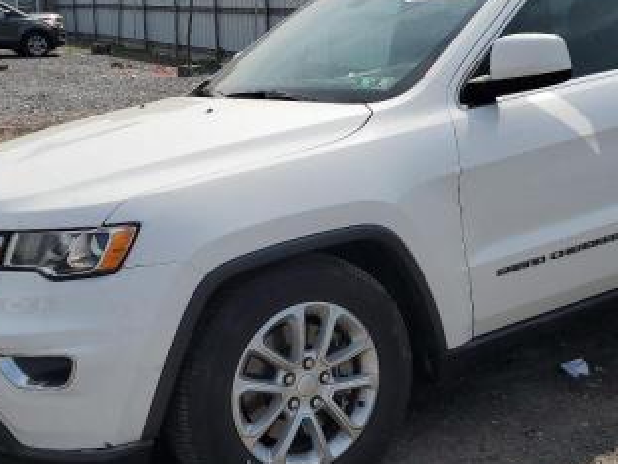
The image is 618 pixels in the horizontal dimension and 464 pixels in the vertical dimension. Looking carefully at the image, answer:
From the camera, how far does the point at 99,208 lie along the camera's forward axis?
308 centimetres

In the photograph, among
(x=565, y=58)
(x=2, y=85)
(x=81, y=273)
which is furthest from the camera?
(x=2, y=85)

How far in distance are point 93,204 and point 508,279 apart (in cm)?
149

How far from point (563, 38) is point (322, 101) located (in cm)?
101

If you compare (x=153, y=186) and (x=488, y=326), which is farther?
(x=488, y=326)

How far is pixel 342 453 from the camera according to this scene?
3.44m

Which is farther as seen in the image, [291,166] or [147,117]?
[147,117]

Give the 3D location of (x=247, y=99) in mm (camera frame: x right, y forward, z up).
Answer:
(-234, 4050, 515)

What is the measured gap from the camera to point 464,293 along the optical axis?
359 cm

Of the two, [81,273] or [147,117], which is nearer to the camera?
[81,273]

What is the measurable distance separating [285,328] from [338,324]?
198mm

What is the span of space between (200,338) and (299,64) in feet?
4.90

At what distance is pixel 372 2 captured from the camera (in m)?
4.38

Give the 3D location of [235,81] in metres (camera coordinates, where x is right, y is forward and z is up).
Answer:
(-0.30, 4.38, 0.63)

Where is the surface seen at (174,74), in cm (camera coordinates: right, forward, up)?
(-270, 2130, 321)

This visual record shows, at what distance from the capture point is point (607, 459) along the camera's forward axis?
12.1 feet

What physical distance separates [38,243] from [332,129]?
39.6 inches

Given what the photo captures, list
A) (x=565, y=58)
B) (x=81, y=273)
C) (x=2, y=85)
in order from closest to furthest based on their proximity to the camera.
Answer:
(x=81, y=273), (x=565, y=58), (x=2, y=85)

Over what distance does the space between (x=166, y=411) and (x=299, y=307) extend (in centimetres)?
51

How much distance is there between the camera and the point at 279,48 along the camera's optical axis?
4.51m

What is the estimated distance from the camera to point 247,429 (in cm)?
326

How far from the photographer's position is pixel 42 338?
3.03m

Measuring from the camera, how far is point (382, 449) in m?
3.53
